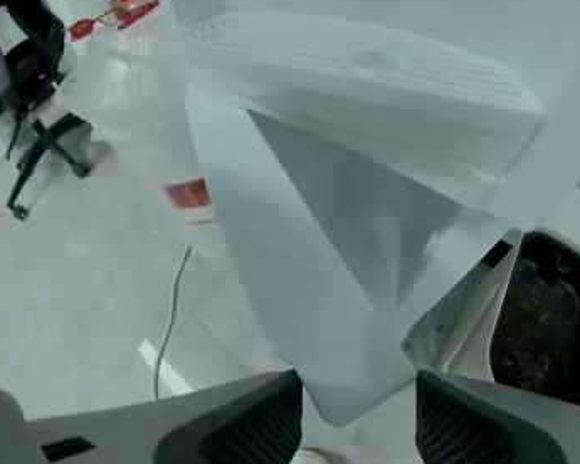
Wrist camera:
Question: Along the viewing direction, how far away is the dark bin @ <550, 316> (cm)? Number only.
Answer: 24.6

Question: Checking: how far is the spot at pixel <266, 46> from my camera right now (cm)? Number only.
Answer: 11.6

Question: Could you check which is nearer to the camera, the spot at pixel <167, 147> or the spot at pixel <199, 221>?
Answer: spot at pixel <167, 147>

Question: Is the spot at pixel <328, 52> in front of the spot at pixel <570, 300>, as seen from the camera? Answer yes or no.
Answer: Yes

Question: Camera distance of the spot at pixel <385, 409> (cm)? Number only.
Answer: 34.3

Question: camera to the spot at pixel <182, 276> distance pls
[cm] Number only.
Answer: 58.2

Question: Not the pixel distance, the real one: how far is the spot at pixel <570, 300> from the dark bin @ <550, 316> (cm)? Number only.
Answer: 4.6

